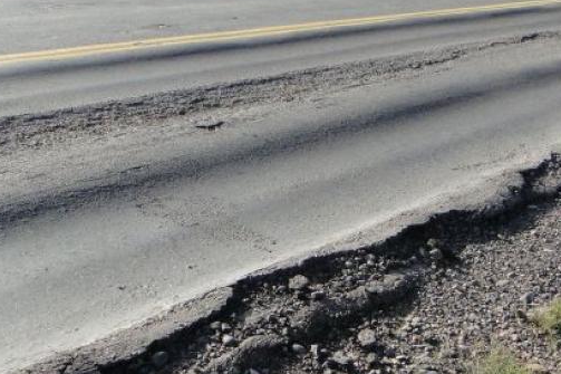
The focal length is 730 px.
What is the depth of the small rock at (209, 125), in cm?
623.2
